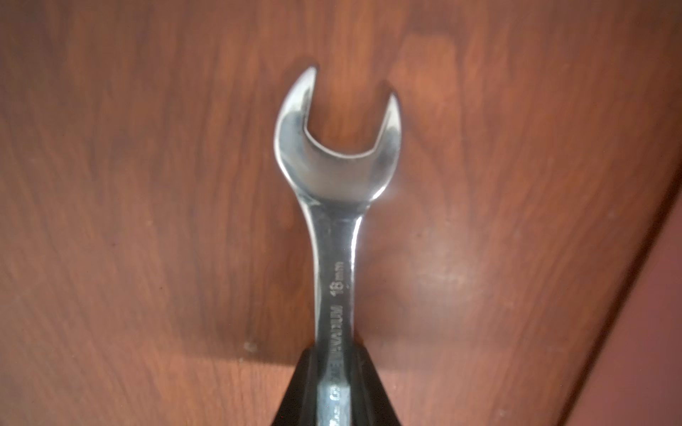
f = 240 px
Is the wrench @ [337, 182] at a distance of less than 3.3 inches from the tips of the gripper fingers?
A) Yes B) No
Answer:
A) Yes
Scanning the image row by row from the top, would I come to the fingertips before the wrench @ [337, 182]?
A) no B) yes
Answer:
A) no
